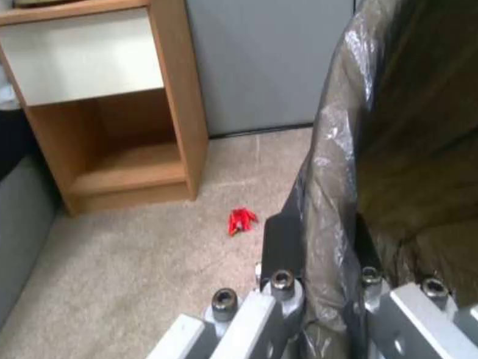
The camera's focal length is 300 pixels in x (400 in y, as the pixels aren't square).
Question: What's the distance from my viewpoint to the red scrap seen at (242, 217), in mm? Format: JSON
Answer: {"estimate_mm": 857}

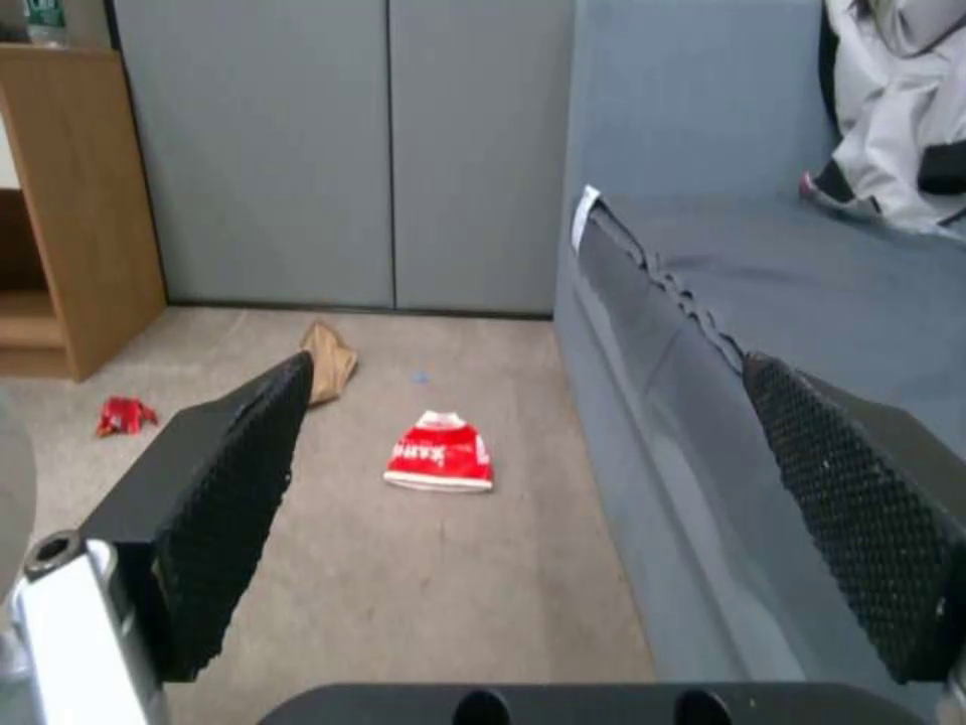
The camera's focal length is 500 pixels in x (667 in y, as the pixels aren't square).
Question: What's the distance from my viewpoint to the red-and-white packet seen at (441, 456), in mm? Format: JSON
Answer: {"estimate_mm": 807}

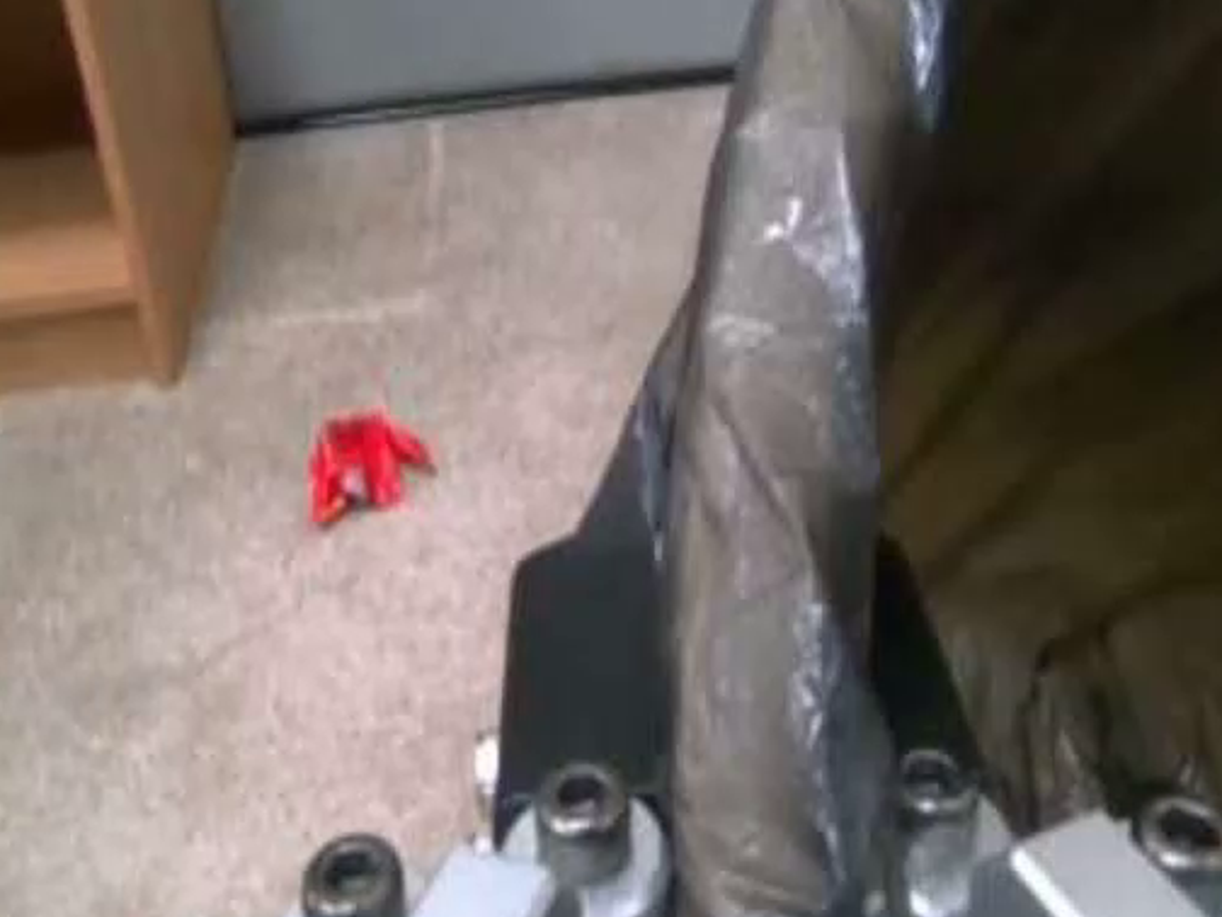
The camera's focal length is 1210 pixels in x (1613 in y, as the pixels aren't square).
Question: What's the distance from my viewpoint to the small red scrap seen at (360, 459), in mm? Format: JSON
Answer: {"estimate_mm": 831}

